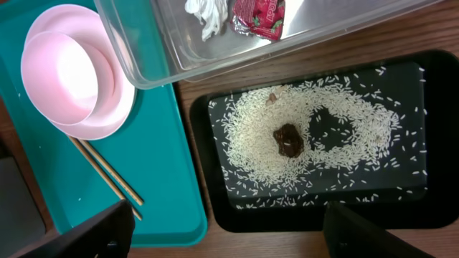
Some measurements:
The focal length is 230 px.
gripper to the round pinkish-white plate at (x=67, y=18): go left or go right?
Left.
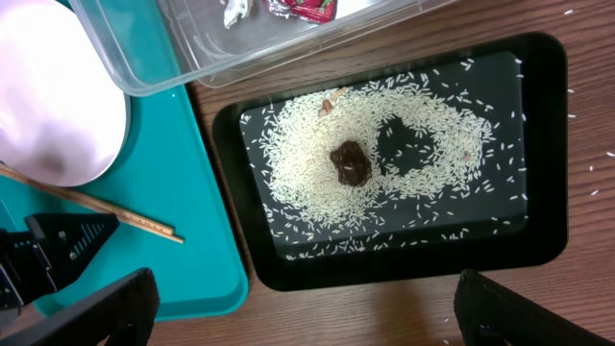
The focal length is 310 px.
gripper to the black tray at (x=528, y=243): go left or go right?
Right.
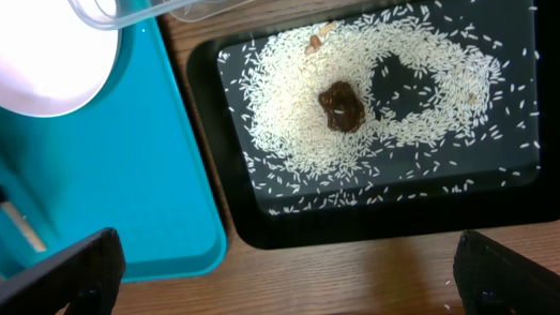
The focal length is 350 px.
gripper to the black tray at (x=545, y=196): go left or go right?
Right.
